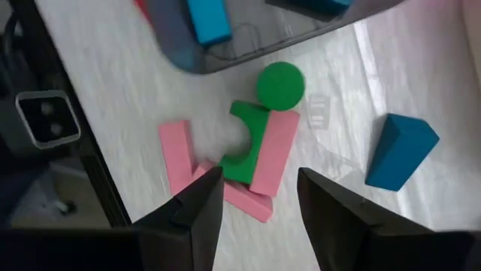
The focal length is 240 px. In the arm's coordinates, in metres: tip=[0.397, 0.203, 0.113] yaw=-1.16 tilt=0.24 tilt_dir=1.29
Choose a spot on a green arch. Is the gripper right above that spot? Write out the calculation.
Green arch: pixel (260, 134)
Going straight down, the gripper lands at: (274, 135)
Offset right in the picture: about -0.010 m
Offset up in the picture: about 0.002 m
Picture right, in the arm's axes = (cos(yaw), sin(yaw)) = (cos(-1.16), sin(-1.16)) = (0.399, -0.917)
Picture up, in the arm's axes = (-sin(yaw), cos(yaw)) = (0.917, 0.399)
Move = offset right * picture right + offset up * picture up = -0.010 * (0.399, -0.917) + 0.002 * (0.917, 0.399) = (-0.002, 0.010) m
New position = tip + move = (0.397, 0.203) + (-0.002, 0.010) = (0.395, 0.213) m
Length of the move = sqrt((-0.002)^2 + 0.010^2) = 0.010 m
Lined up (within 0.02 m)? 0.010 < 0.02, so yes
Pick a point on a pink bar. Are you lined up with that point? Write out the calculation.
Pink bar: pixel (274, 152)
Going straight down, the gripper lands at: (274, 135)
Offset right in the picture: about 0.000 m
Offset up in the picture: about -0.014 m
Picture right, in the arm's axes = (cos(yaw), sin(yaw)) = (cos(-1.16), sin(-1.16)) = (0.399, -0.917)
Picture up, in the arm's axes = (-sin(yaw), cos(yaw)) = (0.917, 0.399)
Move = offset right * picture right + offset up * picture up = 0.000 * (0.399, -0.917) + (-0.014) * (0.917, 0.399) = (-0.013, -0.006) m
New position = tip + move = (0.397, 0.203) + (-0.013, -0.006) = (0.384, 0.197) m
Length of the move = sqrt((-0.013)^2 + (-0.006)^2) = 0.014 m
Lined up (within 0.02 m)? 0.014 < 0.02, so yes
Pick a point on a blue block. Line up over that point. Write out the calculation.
Blue block: pixel (400, 148)
Going straight down, the gripper lands at: (274, 135)
Offset right in the picture: about 0.098 m
Offset up in the picture: about -0.008 m
Picture right, in the arm's axes = (cos(yaw), sin(yaw)) = (cos(-1.16), sin(-1.16)) = (0.399, -0.917)
Picture up, in the arm's axes = (-sin(yaw), cos(yaw)) = (0.917, 0.399)
Move = offset right * picture right + offset up * picture up = 0.098 * (0.399, -0.917) + (-0.008) * (0.917, 0.399) = (0.032, -0.093) m
New position = tip + move = (0.397, 0.203) + (0.032, -0.093) = (0.429, 0.110) m
Length of the move = sqrt(0.032^2 + (-0.093)^2) = 0.098 m
Lined up to begin with (within 0.02 m)? 0.098 >= 0.02, so no
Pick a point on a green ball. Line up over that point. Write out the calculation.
Green ball: pixel (280, 83)
Going straight down, the gripper lands at: (274, 135)
Offset right in the picture: about 0.005 m
Offset up in the picture: about 0.041 m
Picture right, in the arm's axes = (cos(yaw), sin(yaw)) = (cos(-1.16), sin(-1.16)) = (0.399, -0.917)
Picture up, in the arm's axes = (-sin(yaw), cos(yaw)) = (0.917, 0.399)
Move = offset right * picture right + offset up * picture up = 0.005 * (0.399, -0.917) + 0.041 * (0.917, 0.399) = (0.040, 0.012) m
New position = tip + move = (0.397, 0.203) + (0.040, 0.012) = (0.437, 0.215) m
Length of the move = sqrt(0.040^2 + 0.012^2) = 0.042 m
Lined up to begin with (within 0.02 m)? 0.042 >= 0.02, so no
